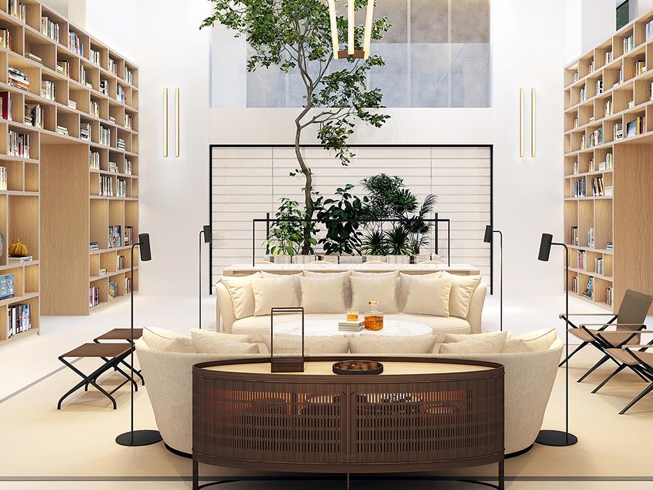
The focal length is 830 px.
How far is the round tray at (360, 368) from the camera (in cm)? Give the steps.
Edges: (332, 367), (383, 367)
Real span ≈ 26.5 cm
Span in pixels = 383 - 332 = 51 px
Distance = focal length × real span / span in pixels = 830 × 26.5 / 51 = 431.3 cm
